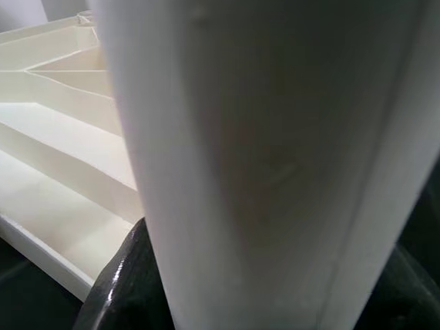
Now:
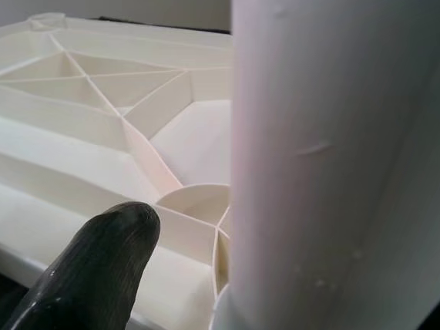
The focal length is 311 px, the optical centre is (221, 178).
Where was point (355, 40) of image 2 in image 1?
out of view
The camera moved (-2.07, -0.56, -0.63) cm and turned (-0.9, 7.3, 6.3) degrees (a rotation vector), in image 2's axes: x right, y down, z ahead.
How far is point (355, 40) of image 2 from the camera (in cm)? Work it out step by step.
In image 1: out of view, so can't triangulate
Estimated depth ≈ 4.3 cm
